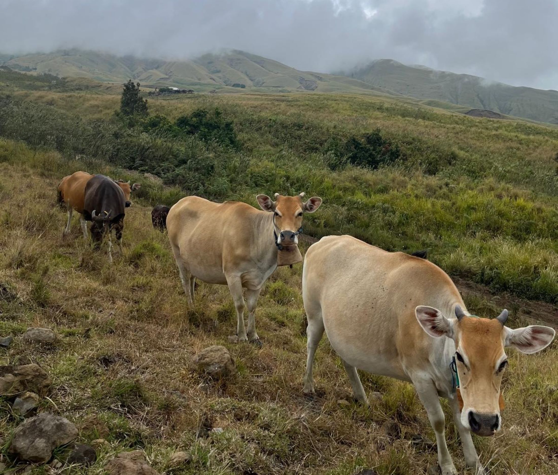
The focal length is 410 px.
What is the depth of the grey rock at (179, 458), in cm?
304.2
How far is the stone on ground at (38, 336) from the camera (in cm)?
440.2
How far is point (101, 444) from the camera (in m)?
3.037
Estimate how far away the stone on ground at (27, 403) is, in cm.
327.9
